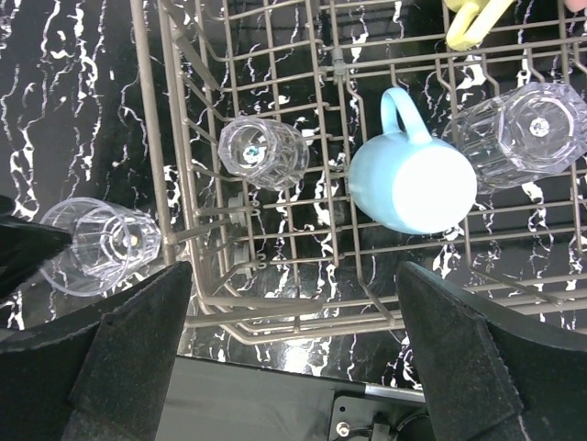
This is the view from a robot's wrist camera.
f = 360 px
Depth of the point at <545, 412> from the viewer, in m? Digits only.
0.06

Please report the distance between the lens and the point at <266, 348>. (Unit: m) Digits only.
0.39

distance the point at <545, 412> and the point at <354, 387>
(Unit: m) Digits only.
0.35

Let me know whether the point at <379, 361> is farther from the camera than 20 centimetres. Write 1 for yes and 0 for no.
1

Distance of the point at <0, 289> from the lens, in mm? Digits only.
235

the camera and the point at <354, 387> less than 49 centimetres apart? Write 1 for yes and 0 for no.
1

